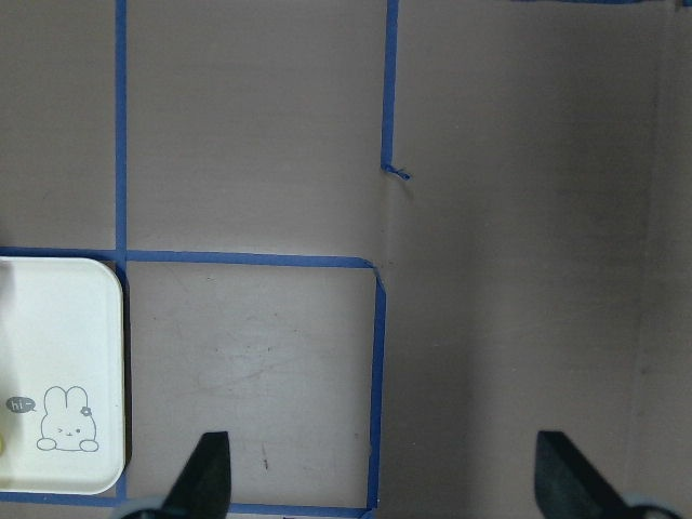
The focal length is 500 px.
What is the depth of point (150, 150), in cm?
45.5
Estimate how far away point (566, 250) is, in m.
0.456
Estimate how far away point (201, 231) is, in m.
0.460
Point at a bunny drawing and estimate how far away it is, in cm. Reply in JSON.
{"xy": [68, 426], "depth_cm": 47.5}
